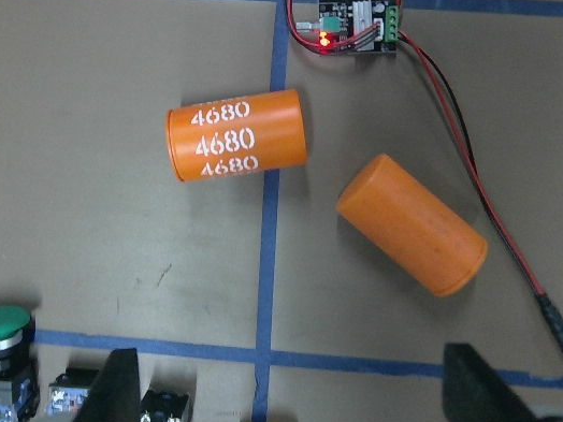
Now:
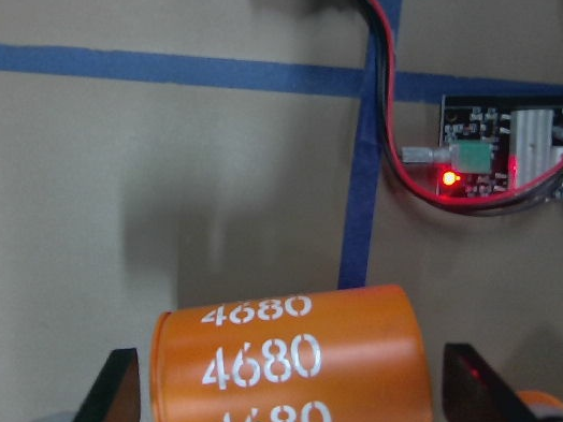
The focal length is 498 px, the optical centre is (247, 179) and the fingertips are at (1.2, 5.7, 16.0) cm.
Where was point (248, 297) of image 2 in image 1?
[214, 101]
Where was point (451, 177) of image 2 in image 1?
[325, 41]
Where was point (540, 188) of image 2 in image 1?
[365, 36]
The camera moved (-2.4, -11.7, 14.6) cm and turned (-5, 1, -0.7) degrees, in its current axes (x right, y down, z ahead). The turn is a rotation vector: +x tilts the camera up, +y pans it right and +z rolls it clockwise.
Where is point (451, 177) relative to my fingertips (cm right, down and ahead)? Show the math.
Same point in image 1: (325, 41)
Lens distortion: small
Without the rotation = (325, 41) rotated by (5, -1, 0.7) degrees = (320, -6)
Parallax in y = -6 − 177 = -183 px
Pixels from centre = -6 − 179 = -185 px
Depth = (focal length × move down − pixels from centre × move ahead) / parallax = (498 × (-11.7) − (-185) × 14.6) / (-183) = (-5826.6 − (-2701)) / (-183) = -3125.6 / (-183) = 17.1 cm
Right of the camera = (x − centre x) × depth / focal length = (451 − 247) × 17.1 / 498 = 7.0 cm
Down from the camera = (y − centre y) × depth / focal length = (177 − 179) × 17.1 / 498 = -0.1 cm
Offset = (right, down, depth) − fingertips = (7.0, -0.1, 17.1) − (1.2, 5.7, 16.0) = (5.8, -5.8, 1.1) cm
If I closed now, would that point be between the fingertips? no
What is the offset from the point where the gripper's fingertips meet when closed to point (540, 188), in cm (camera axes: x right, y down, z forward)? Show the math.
Same point in image 1: (365, 36)
Lens distortion: small
Without the rotation = (365, 36) rotated by (5, -1, 0.7) degrees = (361, -10)
Parallax in y = -10 − 188 = -198 px
Pixels from centre = -10 − 179 = -189 px
Depth = (focal length × move down − pixels from centre × move ahead) / parallax = (498 × (-11.7) − (-189) × 14.6) / (-198) = (-5826.6 − (-2759.4)) / (-198) = -3067.2 / (-198) = 15.5 cm
Right of the camera = (x − centre x) × depth / focal length = (540 − 247) × 15.5 / 498 = 9.1 cm
Down from the camera = (y − centre y) × depth / focal length = (188 − 179) × 15.5 / 498 = 0.3 cm
Offset = (right, down, depth) − fingertips = (9.1, 0.3, 15.5) − (1.2, 5.7, 16.0) = (7.9, -5.4, -0.5) cm
If I closed now, would that point be between the fingertips? no
